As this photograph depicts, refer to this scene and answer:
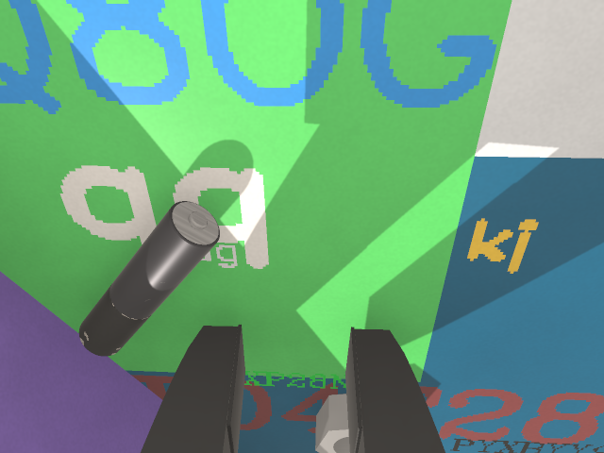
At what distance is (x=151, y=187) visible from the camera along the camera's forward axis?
10.3cm

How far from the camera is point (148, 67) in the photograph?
3.43 inches

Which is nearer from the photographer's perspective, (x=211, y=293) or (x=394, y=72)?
(x=394, y=72)

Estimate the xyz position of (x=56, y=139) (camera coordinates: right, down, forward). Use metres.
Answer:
(-0.043, -0.015, 0.097)

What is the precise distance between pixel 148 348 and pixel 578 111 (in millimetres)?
106

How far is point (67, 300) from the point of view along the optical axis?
127 mm

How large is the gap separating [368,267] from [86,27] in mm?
68

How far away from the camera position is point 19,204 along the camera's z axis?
0.353 feet

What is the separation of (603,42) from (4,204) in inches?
4.21

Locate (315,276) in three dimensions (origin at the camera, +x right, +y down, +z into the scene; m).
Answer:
(0.003, 0.010, 0.117)

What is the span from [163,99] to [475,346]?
0.292 ft

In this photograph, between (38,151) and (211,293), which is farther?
(211,293)

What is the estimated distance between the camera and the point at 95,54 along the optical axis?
0.09 meters

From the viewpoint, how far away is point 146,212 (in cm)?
10.8

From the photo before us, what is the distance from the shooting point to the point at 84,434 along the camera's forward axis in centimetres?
12.6

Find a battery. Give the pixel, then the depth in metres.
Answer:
[150, 277], 0.105 metres

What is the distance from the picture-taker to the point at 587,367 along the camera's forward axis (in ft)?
0.44

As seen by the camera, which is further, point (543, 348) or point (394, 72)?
point (543, 348)
